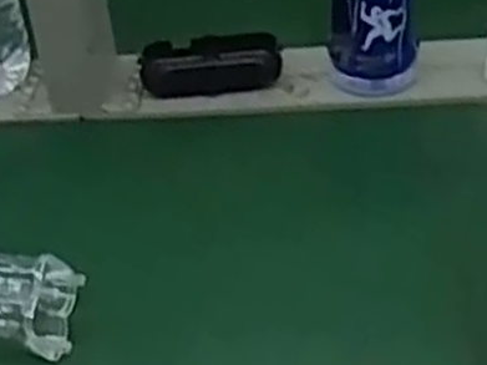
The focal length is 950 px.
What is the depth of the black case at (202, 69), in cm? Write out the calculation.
Opposite edges: (139, 71), (282, 61)
True span ~ 11.5 cm
Span in the image = sqrt((282 - 139)**2 + (71 - 61)**2) = 143 px
Distance from the camera = focal length * true span / span in the image = 950 * 11.5 / 143 = 76.4 cm
